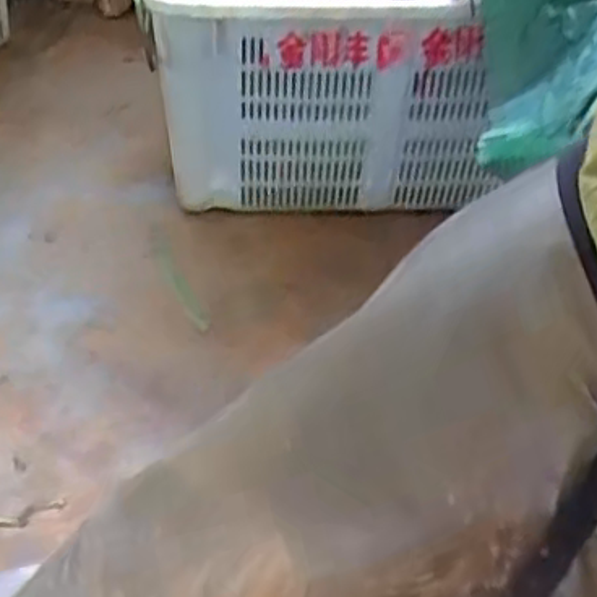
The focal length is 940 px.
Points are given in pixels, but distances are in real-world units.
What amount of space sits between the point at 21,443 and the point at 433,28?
0.761 m

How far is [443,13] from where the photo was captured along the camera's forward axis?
4.117 ft

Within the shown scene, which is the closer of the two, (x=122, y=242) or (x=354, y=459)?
(x=354, y=459)

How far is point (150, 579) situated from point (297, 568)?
66 millimetres

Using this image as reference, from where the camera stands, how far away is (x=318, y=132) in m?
1.382

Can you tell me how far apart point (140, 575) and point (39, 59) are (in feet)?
5.862

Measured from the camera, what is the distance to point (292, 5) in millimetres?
1227

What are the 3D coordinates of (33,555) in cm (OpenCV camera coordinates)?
(-29.3, 28.4, 102.4)

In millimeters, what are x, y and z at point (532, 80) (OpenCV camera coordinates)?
(288, -269, 1170)

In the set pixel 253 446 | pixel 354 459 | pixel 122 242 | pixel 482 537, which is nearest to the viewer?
pixel 482 537

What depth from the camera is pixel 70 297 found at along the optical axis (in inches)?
51.98

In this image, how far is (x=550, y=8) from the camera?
3.882 ft

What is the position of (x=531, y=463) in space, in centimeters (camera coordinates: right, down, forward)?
(4.9, 3.5, 20.4)

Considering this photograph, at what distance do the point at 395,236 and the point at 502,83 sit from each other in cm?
34.7

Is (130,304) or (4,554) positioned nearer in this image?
(4,554)

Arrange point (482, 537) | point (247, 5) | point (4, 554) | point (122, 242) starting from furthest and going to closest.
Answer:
point (122, 242) → point (247, 5) → point (4, 554) → point (482, 537)

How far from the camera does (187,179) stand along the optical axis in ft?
4.619

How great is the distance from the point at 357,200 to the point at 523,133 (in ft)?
1.461

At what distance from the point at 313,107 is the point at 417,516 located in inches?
46.48

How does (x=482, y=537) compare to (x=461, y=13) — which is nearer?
(x=482, y=537)

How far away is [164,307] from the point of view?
129.7 cm

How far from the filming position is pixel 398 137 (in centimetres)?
139.3

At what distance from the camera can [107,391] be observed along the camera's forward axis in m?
1.170
